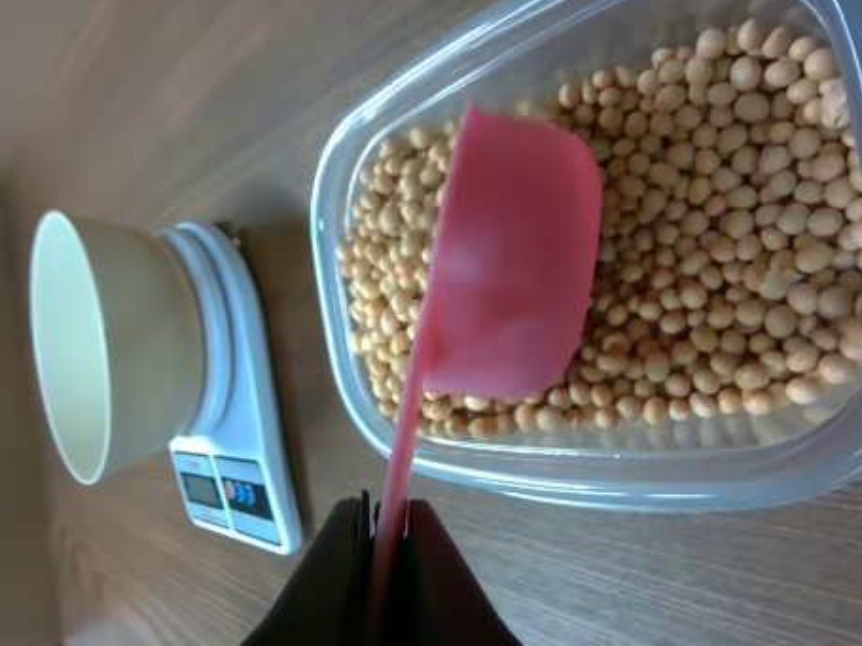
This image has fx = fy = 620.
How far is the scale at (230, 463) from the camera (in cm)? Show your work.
True size ~ 21.2 cm
Edges: (186, 225), (244, 540)
Apparent size = sqrt((244 - 186)**2 + (540 - 225)**2) = 320 px
Depth = focal length * true size / apparent size = 620 * 21.2 / 320 = 41.1 cm
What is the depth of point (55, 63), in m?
0.687
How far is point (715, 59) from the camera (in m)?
0.144
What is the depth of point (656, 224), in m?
0.159
